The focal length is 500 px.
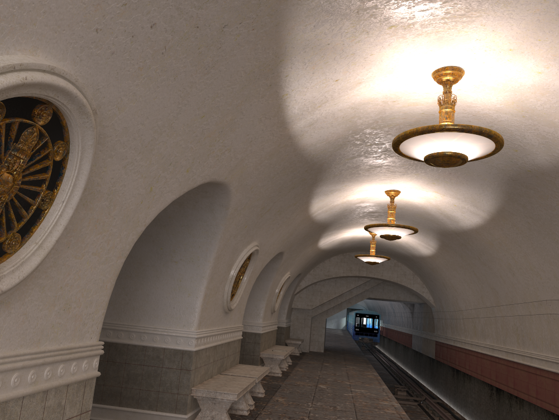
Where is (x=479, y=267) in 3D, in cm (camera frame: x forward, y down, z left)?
(1137, 131, -458)

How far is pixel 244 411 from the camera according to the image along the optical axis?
7.44 m

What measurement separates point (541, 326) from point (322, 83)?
23.2 feet

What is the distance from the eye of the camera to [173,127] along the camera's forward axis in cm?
362

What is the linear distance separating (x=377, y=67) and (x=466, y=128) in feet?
3.37

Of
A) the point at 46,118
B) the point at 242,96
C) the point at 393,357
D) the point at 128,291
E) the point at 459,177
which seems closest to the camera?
the point at 46,118

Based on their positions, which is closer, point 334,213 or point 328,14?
point 328,14

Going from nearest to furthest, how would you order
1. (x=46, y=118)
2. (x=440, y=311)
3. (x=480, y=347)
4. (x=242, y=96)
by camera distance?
1. (x=46, y=118)
2. (x=242, y=96)
3. (x=480, y=347)
4. (x=440, y=311)

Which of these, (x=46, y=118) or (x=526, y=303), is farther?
(x=526, y=303)

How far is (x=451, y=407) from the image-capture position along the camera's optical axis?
15.8 meters

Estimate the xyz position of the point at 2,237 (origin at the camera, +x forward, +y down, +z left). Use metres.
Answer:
(2.50, 0.14, 1.40)

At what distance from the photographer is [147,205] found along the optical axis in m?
3.97

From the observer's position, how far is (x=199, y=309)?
256 inches

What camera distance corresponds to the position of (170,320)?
6.51 meters

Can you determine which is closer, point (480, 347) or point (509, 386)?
point (509, 386)

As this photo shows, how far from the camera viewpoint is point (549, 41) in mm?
4080

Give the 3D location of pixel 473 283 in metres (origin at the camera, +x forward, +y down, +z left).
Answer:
(12.47, 1.85, -4.88)

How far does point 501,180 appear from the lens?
23.7 ft

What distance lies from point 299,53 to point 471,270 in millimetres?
9680

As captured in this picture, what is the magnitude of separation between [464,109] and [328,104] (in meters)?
1.66

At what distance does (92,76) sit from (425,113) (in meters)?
4.25

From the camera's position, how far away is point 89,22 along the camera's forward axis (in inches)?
92.5

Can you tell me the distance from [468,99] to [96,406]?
5.85m
